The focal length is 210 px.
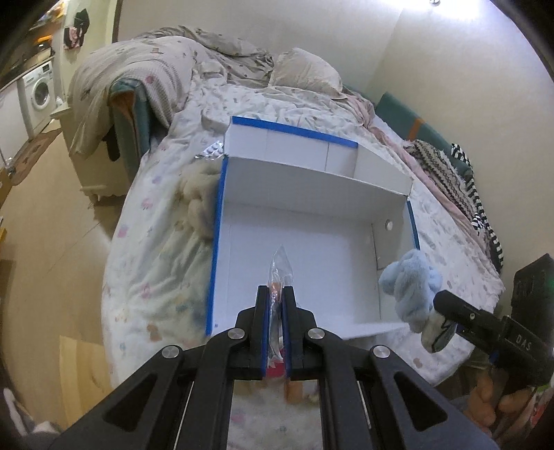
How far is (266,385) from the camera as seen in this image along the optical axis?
0.848 feet

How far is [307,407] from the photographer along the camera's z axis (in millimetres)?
246

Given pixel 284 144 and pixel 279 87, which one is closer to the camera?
pixel 284 144

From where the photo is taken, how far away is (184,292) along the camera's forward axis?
305 mm

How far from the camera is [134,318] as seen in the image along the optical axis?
0.254m

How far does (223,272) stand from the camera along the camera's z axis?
1.095 ft

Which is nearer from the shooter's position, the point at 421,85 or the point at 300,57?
the point at 300,57

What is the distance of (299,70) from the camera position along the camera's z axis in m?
0.907

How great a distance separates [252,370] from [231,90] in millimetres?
1057

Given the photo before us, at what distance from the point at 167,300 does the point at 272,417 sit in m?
0.238

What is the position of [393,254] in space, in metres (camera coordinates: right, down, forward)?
(0.236, 0.038, 0.376)

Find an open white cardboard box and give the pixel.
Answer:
(312, 215)

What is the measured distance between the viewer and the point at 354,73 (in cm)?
134.7

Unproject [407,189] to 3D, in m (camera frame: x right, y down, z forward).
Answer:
(0.259, -0.090, 0.351)

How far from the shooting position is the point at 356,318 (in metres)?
0.361

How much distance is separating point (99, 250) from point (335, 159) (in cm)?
102.0

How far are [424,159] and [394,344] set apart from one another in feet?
3.504

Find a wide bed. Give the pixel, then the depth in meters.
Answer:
[166,215], 0.362 meters

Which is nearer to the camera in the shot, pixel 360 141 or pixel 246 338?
pixel 246 338
